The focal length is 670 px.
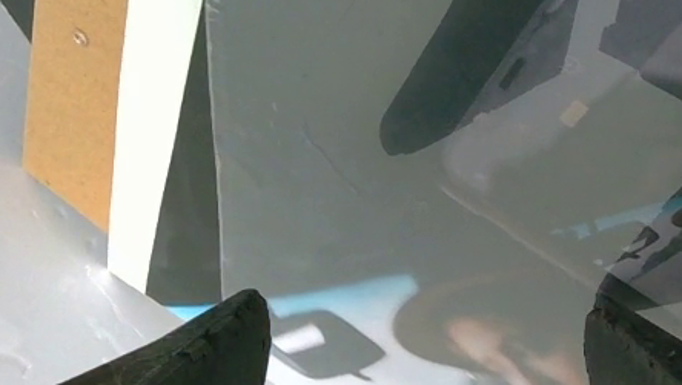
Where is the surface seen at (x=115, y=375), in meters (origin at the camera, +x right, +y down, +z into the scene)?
(-0.032, 0.026, 0.098)

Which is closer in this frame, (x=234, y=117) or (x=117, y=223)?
(x=234, y=117)

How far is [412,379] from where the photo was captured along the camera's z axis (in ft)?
0.680

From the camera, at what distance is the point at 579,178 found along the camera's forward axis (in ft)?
0.402

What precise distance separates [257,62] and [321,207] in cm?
4.1

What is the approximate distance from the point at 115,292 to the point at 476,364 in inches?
5.95

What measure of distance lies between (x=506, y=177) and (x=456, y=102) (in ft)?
0.062

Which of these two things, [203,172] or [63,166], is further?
[63,166]

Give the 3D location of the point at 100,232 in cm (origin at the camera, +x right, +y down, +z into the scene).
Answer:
(-8.5, 1.5, 25.2)

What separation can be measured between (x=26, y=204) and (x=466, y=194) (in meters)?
0.168

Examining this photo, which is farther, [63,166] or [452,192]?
[63,166]

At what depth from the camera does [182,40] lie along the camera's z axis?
15.9 cm

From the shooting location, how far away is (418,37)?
12.3 centimetres

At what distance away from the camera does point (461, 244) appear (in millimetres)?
153

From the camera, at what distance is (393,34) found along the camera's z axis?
0.412ft

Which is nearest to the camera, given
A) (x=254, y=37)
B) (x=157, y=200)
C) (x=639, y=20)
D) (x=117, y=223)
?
(x=639, y=20)

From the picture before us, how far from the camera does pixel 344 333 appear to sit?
0.686 feet

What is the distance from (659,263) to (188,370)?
9.0 cm

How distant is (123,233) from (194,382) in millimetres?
148

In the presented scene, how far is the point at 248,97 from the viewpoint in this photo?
0.160m

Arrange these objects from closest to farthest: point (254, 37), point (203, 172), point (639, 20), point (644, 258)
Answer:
point (639, 20)
point (644, 258)
point (254, 37)
point (203, 172)

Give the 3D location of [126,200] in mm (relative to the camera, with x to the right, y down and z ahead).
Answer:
(-68, 3, 225)

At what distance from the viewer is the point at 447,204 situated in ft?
0.482
